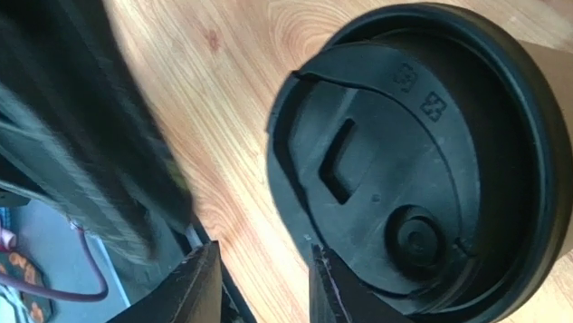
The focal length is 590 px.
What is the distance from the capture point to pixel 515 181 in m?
0.130

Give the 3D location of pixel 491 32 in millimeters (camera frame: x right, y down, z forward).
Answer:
(46, -29, 135)

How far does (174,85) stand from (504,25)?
264 millimetres

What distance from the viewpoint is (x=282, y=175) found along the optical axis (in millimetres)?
172

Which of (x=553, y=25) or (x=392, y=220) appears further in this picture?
(x=553, y=25)

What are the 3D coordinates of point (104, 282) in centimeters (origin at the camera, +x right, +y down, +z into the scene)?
(-18.1, 12.0, 56.7)

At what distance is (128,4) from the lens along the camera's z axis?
0.476 m

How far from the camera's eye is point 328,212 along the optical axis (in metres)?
0.163

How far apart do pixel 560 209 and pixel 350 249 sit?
53mm

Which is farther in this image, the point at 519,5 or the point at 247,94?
the point at 247,94

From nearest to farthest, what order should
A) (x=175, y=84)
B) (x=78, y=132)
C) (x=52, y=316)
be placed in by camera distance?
(x=78, y=132)
(x=175, y=84)
(x=52, y=316)

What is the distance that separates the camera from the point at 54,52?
4.81 inches

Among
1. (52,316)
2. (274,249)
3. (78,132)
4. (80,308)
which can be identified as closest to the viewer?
(78,132)

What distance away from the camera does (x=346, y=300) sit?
0.101 metres

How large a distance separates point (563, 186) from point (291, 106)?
0.074 meters

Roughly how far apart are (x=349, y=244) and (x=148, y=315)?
2.94 inches

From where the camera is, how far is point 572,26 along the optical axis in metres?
0.210

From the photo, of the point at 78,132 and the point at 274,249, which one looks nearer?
the point at 78,132

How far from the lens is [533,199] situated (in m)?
0.131

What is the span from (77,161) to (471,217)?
84mm

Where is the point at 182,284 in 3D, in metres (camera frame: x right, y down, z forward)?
(-0.020, 0.024, 0.111)

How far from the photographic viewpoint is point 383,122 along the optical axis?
0.144 meters

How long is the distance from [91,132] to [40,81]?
0.053 ft
